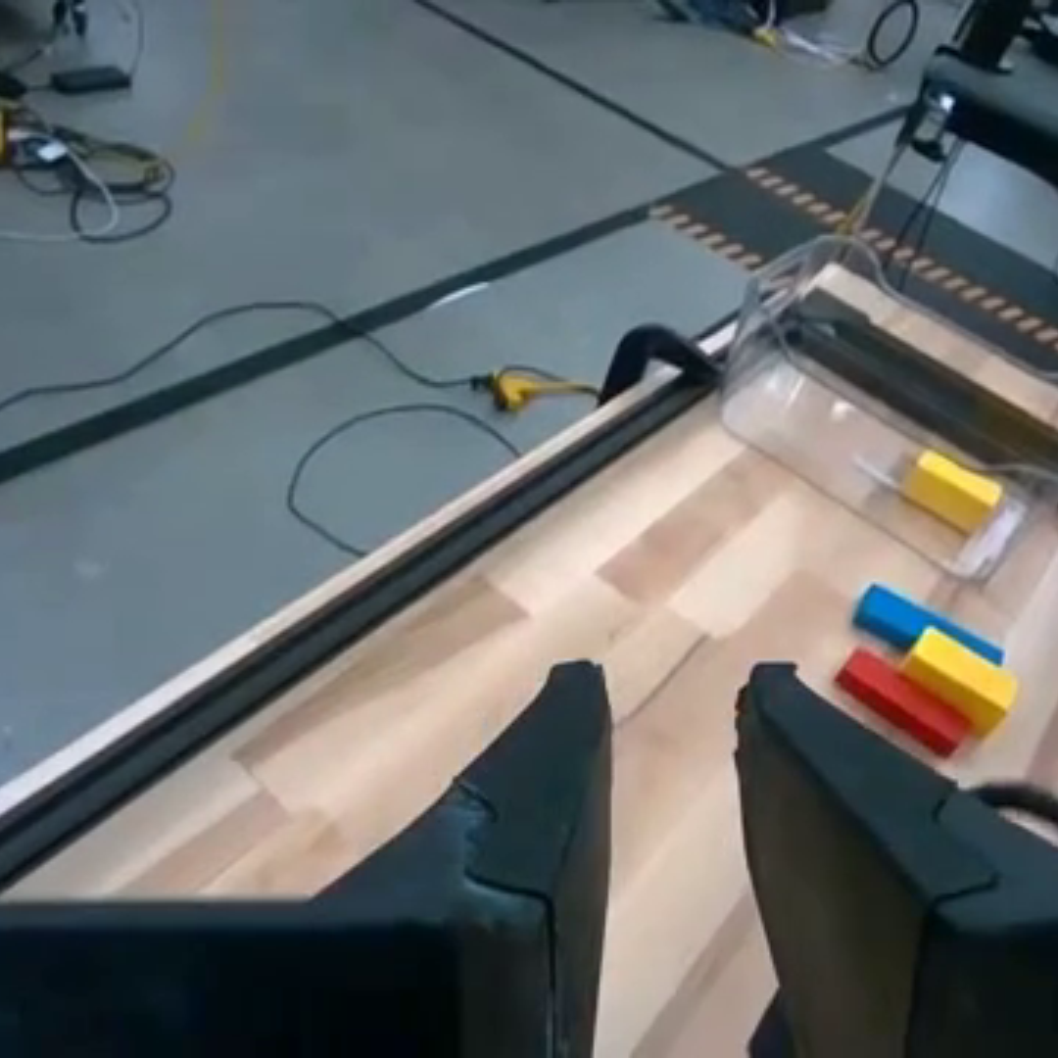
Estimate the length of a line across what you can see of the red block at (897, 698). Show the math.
Real span ≈ 7.5 cm
Endpoints: (848, 663), (960, 743)
Apparent span = √((960 − 848)² + (743 − 663)²) = 138 px
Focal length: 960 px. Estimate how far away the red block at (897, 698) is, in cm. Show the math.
Distance from the camera = focal length × real span ÷ apparent span = 960 × 7.5 ÷ 138 = 52.2 cm
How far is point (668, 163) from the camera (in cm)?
317.7
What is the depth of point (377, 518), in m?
1.738
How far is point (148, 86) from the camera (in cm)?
274.4
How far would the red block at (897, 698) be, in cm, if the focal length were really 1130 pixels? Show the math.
Distance from the camera = focal length × real span ÷ apparent span = 1130 × 7.5 ÷ 138 = 61.4 cm
